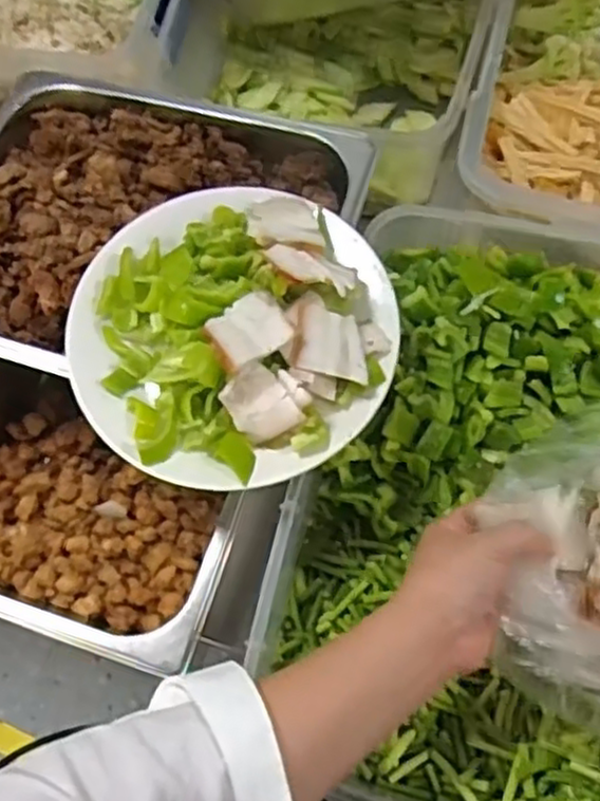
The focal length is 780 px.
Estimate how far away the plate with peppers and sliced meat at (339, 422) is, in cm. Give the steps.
Opposite edges: (64, 342), (400, 342)
Physical size ≈ 21.5 cm
Size in pixels = 400 - 64 = 336 px
Distance = focal length · physical size / size in pixels = 780 · 21.5 / 336 = 49.9 cm
